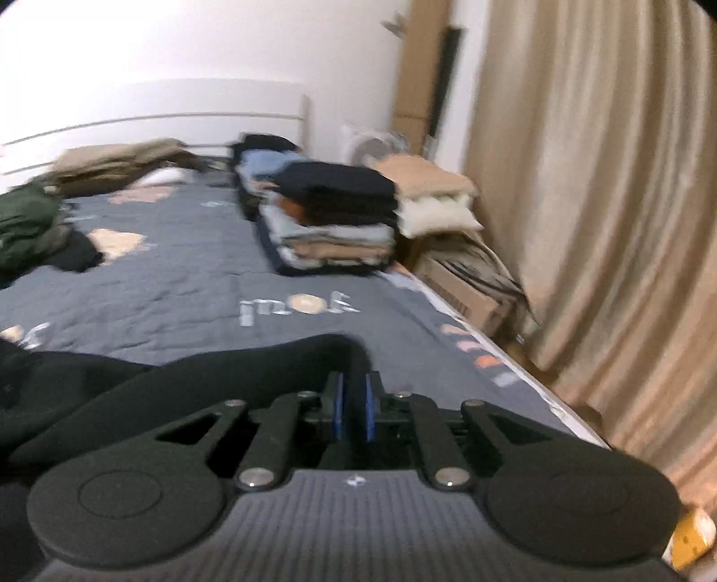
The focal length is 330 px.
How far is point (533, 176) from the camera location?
95.2 cm

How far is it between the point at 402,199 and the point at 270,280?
80.7cm

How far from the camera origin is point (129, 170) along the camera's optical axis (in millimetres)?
1030

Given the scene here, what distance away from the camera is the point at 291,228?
1.964 feet

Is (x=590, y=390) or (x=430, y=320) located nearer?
(x=430, y=320)

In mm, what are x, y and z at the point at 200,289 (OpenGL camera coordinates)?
(-258, 19, -515)

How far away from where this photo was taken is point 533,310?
1.022m

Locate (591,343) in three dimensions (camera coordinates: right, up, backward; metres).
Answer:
(0.707, -0.127, -0.811)

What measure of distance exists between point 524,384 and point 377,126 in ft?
5.558

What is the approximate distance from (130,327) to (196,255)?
0.866ft

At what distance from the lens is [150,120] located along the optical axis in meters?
1.173

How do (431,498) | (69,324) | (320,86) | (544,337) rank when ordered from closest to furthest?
(431,498) < (69,324) < (544,337) < (320,86)

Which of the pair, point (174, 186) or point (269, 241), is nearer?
point (269, 241)

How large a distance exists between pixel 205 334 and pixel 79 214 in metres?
0.859

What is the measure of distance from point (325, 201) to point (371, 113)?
136.4cm

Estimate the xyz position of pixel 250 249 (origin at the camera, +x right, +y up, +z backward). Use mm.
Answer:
(-225, 111, -690)

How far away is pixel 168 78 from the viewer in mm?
1131

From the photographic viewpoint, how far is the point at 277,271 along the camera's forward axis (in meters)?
0.609

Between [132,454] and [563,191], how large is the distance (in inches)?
44.37

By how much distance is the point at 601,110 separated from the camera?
0.658 m

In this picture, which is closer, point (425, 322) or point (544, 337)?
point (425, 322)

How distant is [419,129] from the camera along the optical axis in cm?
147.4

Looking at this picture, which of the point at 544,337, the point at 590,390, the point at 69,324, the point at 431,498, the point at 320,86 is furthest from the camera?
the point at 320,86
